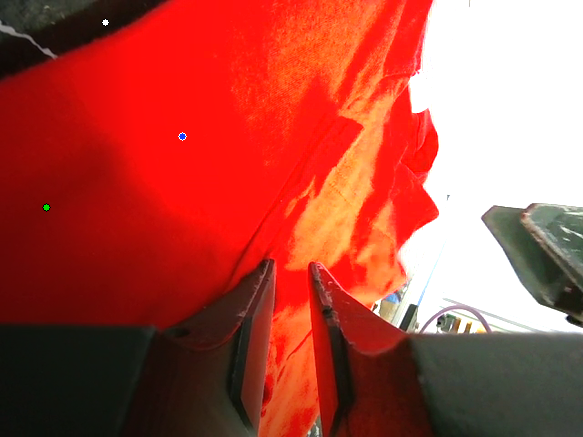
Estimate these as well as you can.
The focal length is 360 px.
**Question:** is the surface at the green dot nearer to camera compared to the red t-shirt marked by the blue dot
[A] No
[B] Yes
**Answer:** [B]

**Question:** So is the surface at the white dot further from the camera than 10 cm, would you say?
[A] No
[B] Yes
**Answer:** [A]

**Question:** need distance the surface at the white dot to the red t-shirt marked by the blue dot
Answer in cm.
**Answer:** 3 cm

